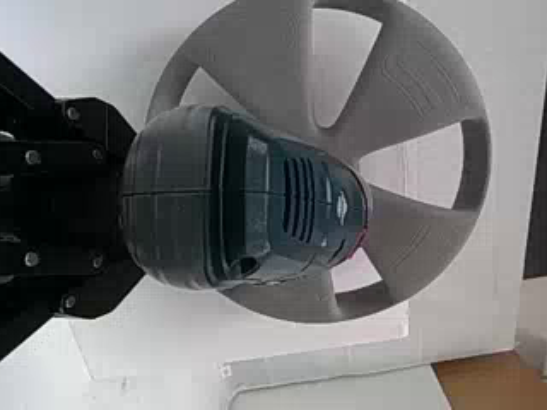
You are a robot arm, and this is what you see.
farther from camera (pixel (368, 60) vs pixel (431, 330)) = Pixel (431, 330)
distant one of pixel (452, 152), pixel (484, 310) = Pixel (484, 310)
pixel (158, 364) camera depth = 46.1 centimetres
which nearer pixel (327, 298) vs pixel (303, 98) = Pixel (303, 98)
